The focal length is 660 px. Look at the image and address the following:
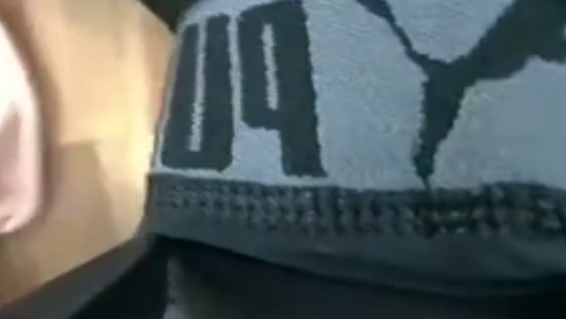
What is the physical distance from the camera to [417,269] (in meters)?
0.092

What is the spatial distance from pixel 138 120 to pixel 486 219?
96mm

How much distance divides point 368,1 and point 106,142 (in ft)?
0.292

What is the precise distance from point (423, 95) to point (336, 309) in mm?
40

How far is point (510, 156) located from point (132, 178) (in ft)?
0.327

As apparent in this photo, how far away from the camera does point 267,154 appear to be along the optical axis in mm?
94

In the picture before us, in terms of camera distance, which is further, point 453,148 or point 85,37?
point 85,37

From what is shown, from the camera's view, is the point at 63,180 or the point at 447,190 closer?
the point at 447,190

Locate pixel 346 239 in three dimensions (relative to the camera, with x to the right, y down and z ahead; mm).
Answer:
(9, 11, 88)

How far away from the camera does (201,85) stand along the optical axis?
0.103 meters

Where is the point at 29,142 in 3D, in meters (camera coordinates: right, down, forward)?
(-0.059, -0.004, 0.157)

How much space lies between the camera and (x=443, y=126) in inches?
3.20

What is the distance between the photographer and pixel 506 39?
0.251 ft

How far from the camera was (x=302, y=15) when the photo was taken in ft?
0.296

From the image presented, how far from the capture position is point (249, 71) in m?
0.096

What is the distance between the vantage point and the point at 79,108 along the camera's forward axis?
0.508ft

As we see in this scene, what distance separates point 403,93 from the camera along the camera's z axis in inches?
3.28

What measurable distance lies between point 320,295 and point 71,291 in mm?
39

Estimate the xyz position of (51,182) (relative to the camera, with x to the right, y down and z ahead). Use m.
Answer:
(-0.054, 0.006, 0.157)

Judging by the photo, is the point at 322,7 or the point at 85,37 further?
the point at 85,37
